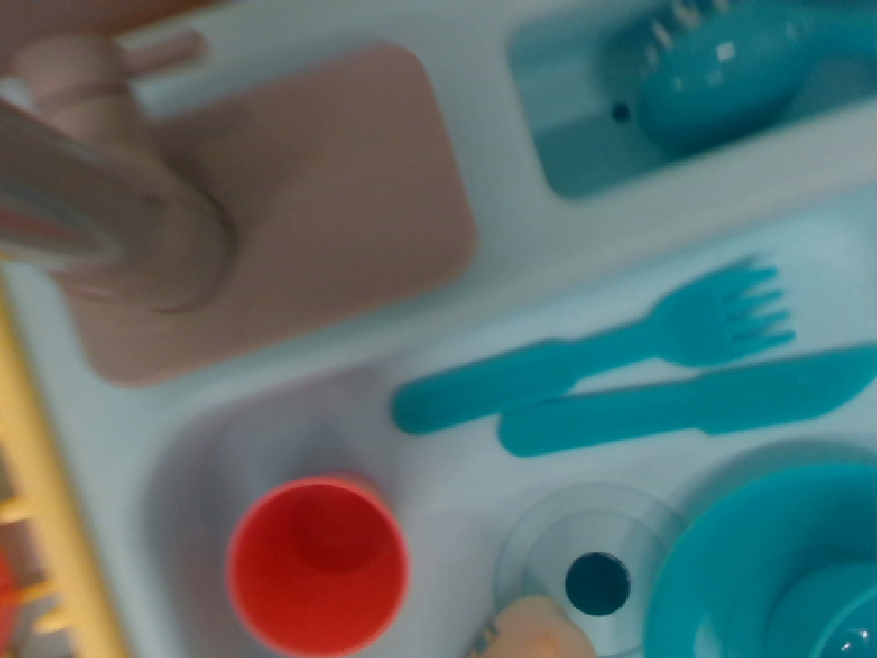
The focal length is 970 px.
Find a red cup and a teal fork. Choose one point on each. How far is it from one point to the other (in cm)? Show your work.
Red cup: at (317, 554), depth ≈ 26.9 cm
Teal fork: at (716, 321), depth ≈ 26.2 cm
Gap in the image plane ≈ 12.5 cm
Depth gap = 26.9 - 26.2 = 0.7 cm
Distance = √(gap in the image plane² + depth gap²) = √(12.5² + 0.7²) = 12.5 cm
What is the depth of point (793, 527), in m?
0.261
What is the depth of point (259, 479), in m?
0.267
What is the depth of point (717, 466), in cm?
26.9
